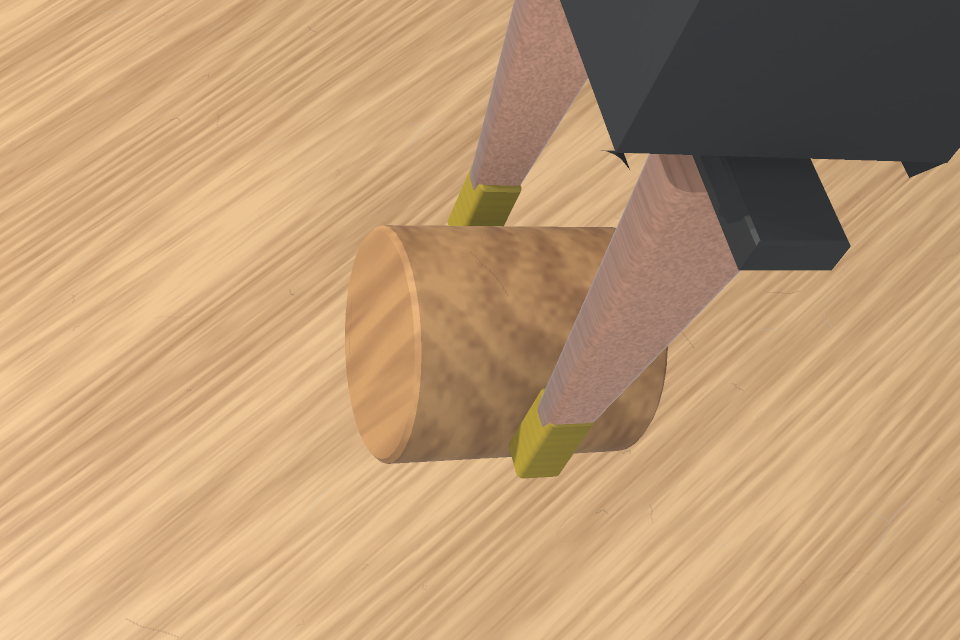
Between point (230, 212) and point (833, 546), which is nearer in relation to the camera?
point (833, 546)

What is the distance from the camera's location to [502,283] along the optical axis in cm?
24.9

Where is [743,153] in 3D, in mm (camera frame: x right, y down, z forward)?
(33, -21, 177)

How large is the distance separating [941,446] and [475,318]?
0.866ft

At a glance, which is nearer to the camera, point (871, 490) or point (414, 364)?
point (414, 364)

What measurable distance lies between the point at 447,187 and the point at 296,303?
70mm

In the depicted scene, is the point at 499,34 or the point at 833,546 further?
the point at 499,34

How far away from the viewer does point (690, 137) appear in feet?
0.56

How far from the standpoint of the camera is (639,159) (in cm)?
51.5

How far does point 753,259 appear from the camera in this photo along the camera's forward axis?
0.581 ft

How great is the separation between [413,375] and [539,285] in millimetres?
28

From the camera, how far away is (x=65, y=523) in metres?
0.43

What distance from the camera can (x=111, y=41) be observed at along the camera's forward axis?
535mm

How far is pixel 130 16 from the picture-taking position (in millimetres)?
542

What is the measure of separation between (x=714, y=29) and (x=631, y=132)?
0.02 metres

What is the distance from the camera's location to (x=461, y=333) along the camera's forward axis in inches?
9.56

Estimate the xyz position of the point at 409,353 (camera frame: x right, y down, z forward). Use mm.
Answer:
(-12, 6, 243)

